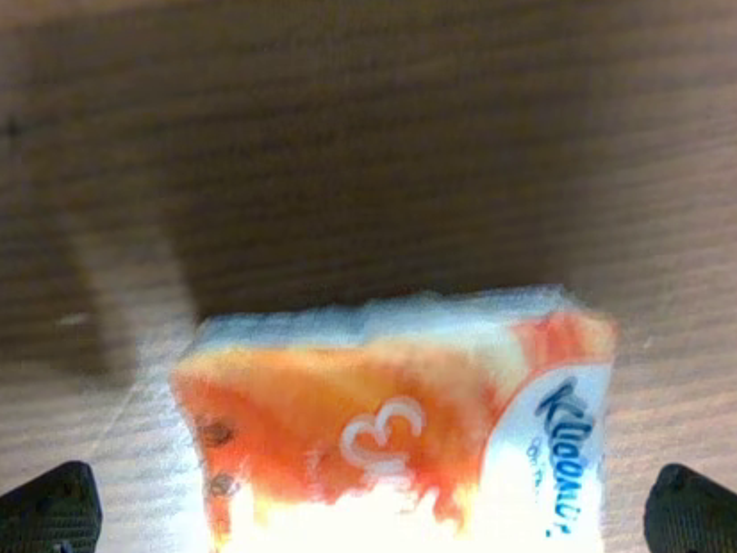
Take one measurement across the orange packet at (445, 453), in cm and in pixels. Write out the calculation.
Physical size ≈ 6.1 cm
Endpoints: (206, 472), (601, 441)
Size in the image = sqrt((601 - 206)^2 + (472 - 441)^2) = 396 px
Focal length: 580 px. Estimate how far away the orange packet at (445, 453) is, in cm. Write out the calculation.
Distance from the camera = focal length * physical size / size in the image = 580 * 6.1 / 396 = 8.9 cm
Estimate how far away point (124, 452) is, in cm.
11.7
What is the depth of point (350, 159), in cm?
10.7
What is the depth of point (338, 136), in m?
0.106
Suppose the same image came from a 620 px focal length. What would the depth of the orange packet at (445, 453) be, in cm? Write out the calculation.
Distance from the camera = focal length * physical size / size in the image = 620 * 6.1 / 396 = 9.6 cm
